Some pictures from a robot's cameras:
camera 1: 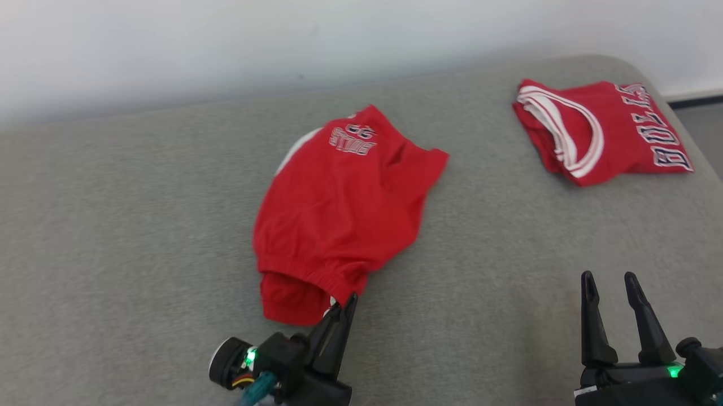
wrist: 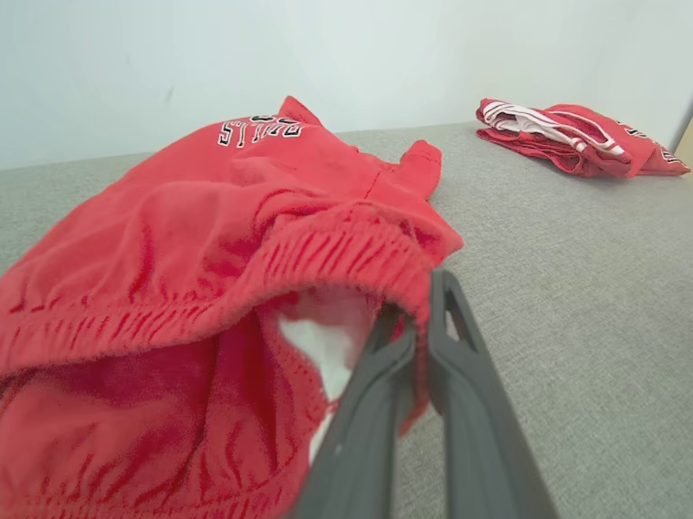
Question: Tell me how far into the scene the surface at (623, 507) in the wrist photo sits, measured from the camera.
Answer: about 15.3 cm

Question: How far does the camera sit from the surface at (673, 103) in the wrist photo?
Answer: about 98.8 cm

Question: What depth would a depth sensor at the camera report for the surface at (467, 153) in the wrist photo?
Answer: about 41.1 cm

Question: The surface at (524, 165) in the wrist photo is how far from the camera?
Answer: about 40.2 cm

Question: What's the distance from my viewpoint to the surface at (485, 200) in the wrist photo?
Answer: about 32.7 cm

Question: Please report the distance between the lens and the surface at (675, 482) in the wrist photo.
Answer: about 16.3 cm

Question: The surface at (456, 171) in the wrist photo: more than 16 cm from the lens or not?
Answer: yes

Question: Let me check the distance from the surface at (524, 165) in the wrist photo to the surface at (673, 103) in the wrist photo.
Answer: about 91.8 cm

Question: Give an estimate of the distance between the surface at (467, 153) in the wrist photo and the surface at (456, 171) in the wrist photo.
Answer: about 5.7 cm

